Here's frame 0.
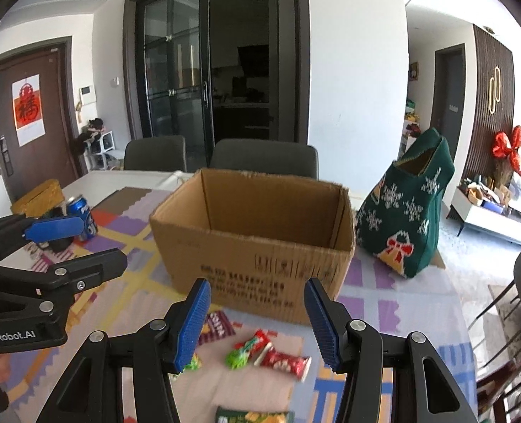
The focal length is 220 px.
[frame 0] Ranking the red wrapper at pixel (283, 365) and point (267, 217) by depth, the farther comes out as point (267, 217).
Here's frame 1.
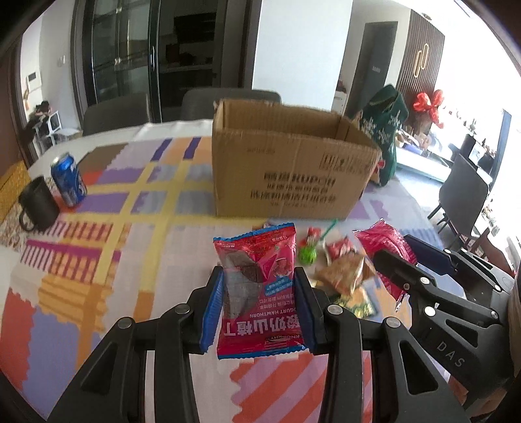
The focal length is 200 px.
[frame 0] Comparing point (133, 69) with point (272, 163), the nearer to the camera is point (272, 163).
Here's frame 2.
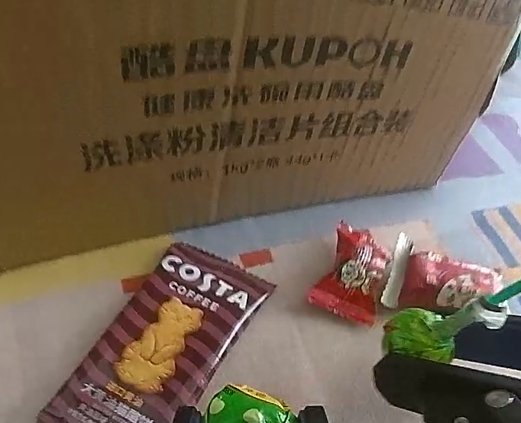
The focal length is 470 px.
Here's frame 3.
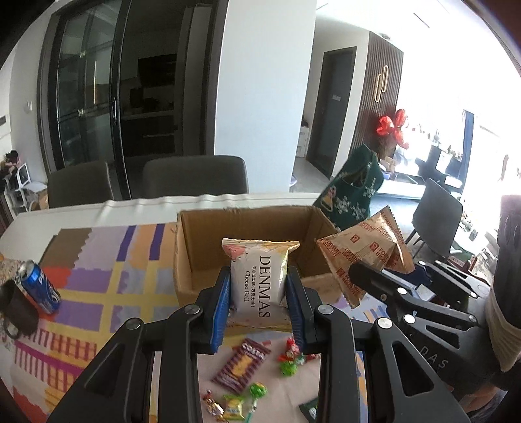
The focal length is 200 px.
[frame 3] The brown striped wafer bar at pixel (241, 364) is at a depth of 23.8 cm.
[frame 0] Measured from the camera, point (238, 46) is 275.0 cm away.
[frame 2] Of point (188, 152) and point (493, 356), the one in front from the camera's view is point (493, 356).
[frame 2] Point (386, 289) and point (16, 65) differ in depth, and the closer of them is point (16, 65).
